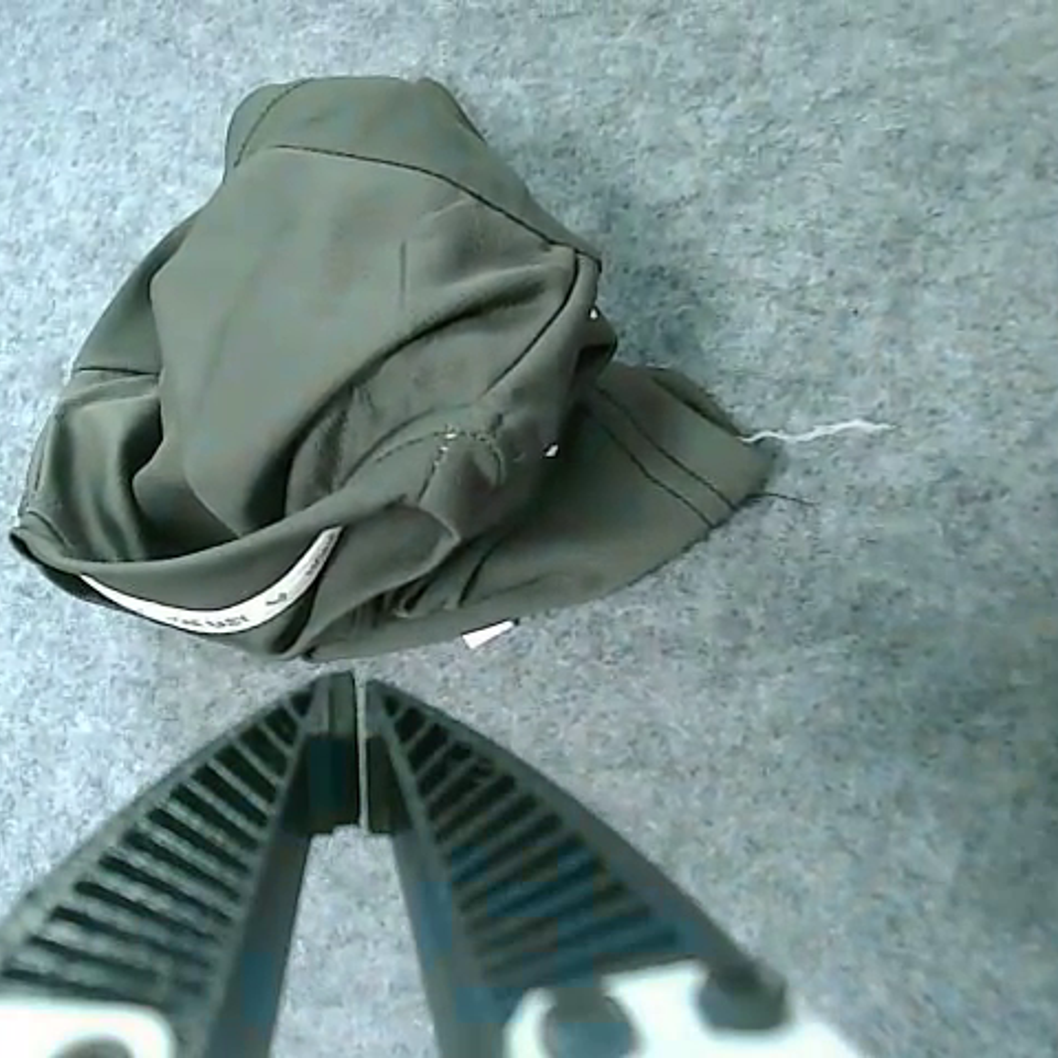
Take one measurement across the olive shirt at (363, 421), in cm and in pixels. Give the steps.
Real size ≈ 13.1 cm
Endpoints: (147, 619), (570, 232)
Size in pixels = √((570 − 147)² + (619 − 232)²) = 573 px
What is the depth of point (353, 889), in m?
0.254
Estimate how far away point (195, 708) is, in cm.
28.6
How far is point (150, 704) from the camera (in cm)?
29.2
